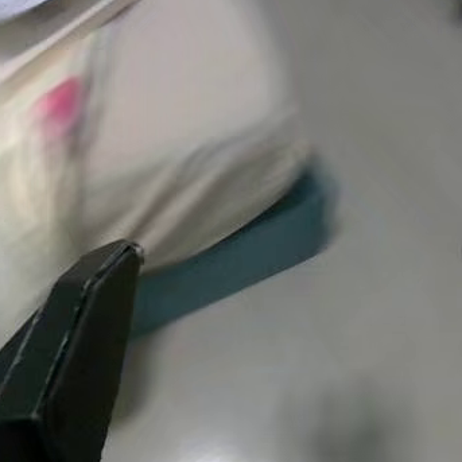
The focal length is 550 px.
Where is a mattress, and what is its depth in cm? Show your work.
Location: (195, 143)
Endpoints: (96, 69), (283, 82)
Apparent size = √((283 - 96)² + (82 - 69)²) = 187 px
Real size ≈ 16.9 cm
Depth = focal length · real size / apparent size = 550 · 16.9 / 187 = 49.7 cm
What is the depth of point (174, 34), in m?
0.538
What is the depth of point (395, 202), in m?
0.878
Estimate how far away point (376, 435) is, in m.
0.732
